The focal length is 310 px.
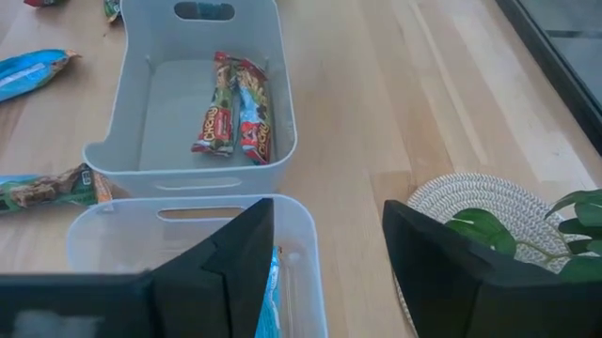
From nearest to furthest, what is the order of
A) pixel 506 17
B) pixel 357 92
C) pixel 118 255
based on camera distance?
pixel 118 255 < pixel 357 92 < pixel 506 17

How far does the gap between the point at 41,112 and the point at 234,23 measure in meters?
0.203

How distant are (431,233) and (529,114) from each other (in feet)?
1.302

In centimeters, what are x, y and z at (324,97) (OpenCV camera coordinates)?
(2.6, -8.1, 34.6)

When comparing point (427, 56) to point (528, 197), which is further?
point (427, 56)

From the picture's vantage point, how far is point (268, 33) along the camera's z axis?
31.0cm

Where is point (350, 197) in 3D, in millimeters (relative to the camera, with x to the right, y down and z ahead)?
(45, 27, 286)

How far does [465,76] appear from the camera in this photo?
396 millimetres

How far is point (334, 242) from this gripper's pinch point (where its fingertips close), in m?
0.161

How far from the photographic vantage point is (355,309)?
0.237 metres

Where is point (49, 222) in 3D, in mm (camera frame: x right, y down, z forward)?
(-199, 43, 238)

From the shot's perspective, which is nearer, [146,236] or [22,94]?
[146,236]

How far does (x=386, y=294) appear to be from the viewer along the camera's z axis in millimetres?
246

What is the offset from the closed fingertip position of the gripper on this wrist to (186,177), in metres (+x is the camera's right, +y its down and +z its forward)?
(-0.085, -0.013, 0.088)

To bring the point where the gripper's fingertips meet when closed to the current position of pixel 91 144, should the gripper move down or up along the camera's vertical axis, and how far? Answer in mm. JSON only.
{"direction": "up", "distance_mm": 35}

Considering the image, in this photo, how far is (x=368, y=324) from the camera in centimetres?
23.2

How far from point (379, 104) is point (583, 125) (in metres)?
0.260

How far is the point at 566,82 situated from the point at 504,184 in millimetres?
213

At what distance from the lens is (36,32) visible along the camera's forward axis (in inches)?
13.28

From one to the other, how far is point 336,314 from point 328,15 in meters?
0.376

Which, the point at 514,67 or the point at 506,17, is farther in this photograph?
the point at 506,17

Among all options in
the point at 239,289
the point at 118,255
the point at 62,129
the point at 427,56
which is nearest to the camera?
the point at 239,289

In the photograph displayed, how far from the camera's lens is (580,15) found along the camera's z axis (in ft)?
7.438

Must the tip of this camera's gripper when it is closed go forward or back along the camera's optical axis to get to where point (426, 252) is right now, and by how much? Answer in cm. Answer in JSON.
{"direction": "back", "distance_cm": 3.0}

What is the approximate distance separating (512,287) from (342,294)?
0.203 metres

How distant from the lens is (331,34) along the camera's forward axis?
403 millimetres

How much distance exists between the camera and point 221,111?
28.1 centimetres
